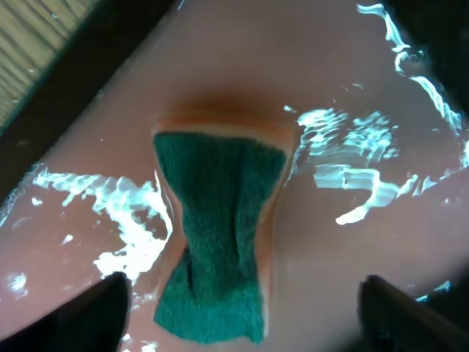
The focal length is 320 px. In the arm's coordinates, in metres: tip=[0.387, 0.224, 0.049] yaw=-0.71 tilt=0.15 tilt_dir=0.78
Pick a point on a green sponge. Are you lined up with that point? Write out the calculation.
Green sponge: at (221, 170)
Where the gripper would land: (242, 253)
Gap right in the picture ≈ -0.007 m
Gap up in the picture ≈ 0.031 m
Picture right, in the arm's axes = (cos(yaw), sin(yaw)) = (cos(-0.71), sin(-0.71)) = (0.758, -0.652)
Picture up, in the arm's axes = (-sin(yaw), cos(yaw)) = (0.652, 0.758)
Move = gap right × picture right + gap up × picture up = -0.007 × (0.758, -0.652) + 0.031 × (0.652, 0.758) = (0.015, 0.028) m
New position = tip + move = (0.387, 0.224) + (0.015, 0.028) = (0.402, 0.252) m
Distance to move = √(0.015² + 0.028²) = 0.032 m
Lined up (within 0.02 m)? 0.032 ≥ 0.02, so no
